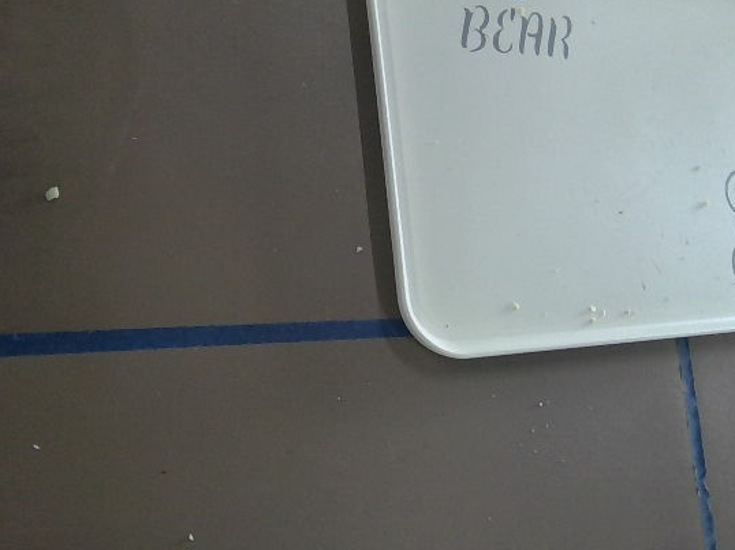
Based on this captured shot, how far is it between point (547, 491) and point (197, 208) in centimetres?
23.9

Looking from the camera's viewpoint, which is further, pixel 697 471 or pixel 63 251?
pixel 697 471

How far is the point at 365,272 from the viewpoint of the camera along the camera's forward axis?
33.2 cm

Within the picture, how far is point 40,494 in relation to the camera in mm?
261

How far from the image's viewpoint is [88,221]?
28.7 centimetres

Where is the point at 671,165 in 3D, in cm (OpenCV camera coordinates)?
(20.0, -7.2, 42.3)

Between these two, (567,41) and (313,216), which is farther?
(567,41)

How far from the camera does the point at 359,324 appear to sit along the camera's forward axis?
32.6cm

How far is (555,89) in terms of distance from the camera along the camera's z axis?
398 mm

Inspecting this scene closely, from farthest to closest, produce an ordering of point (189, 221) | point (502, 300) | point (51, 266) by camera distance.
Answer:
point (502, 300) > point (189, 221) > point (51, 266)

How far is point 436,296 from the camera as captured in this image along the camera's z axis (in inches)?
13.48

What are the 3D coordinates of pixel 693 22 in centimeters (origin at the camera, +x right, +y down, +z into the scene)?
(23.0, -17.8, 45.4)

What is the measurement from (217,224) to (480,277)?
145 mm

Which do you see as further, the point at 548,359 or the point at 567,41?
the point at 567,41

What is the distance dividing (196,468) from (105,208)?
0.126 m

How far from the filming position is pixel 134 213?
29.5 centimetres

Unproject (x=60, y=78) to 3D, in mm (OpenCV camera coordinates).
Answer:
(-142, -91, 294)

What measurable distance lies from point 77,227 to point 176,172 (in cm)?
5.2

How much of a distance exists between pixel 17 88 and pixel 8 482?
0.567ft

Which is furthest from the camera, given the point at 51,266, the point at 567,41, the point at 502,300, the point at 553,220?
the point at 567,41

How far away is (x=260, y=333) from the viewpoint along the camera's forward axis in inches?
12.05

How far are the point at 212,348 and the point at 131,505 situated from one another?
76 mm

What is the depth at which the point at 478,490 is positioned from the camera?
33.3cm
